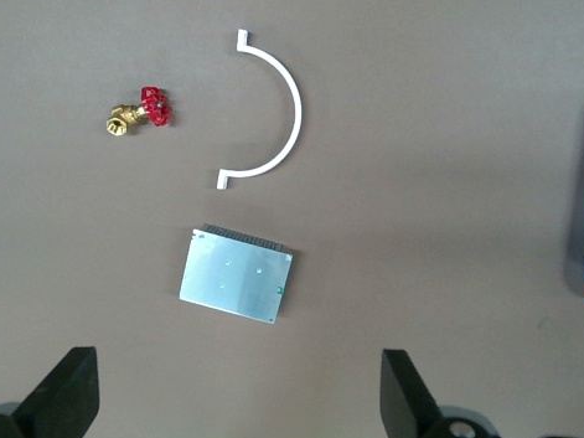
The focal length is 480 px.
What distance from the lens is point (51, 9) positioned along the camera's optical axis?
583mm

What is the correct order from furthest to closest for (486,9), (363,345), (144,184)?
(363,345) → (144,184) → (486,9)

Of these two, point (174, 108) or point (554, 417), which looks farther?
point (554, 417)

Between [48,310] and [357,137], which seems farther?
[48,310]

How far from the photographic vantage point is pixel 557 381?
0.677 m

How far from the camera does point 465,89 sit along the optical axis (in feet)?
1.940

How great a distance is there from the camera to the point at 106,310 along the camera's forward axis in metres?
0.678

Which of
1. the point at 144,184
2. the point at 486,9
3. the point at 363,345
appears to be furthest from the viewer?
the point at 363,345

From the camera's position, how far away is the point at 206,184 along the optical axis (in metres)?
0.630

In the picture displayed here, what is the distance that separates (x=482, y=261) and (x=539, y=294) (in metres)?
0.089

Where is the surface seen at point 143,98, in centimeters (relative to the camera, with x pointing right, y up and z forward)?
(-18.0, 14.5, 56.6)

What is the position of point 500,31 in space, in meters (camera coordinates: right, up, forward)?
(0.249, 0.225, 0.574)

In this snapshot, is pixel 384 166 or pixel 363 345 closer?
pixel 384 166

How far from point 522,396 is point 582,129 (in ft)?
1.199

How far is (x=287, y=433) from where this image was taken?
2.336 ft

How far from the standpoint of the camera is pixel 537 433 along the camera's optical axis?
0.697m

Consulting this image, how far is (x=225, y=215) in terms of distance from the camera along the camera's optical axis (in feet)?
2.097

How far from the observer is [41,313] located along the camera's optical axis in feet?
2.238

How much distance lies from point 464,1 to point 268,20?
23.5 cm

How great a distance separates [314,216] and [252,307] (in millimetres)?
143

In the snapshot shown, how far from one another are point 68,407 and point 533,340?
66.8 cm

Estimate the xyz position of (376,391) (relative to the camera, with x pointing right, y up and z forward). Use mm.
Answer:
(117, -241, 691)

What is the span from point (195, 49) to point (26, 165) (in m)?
0.282
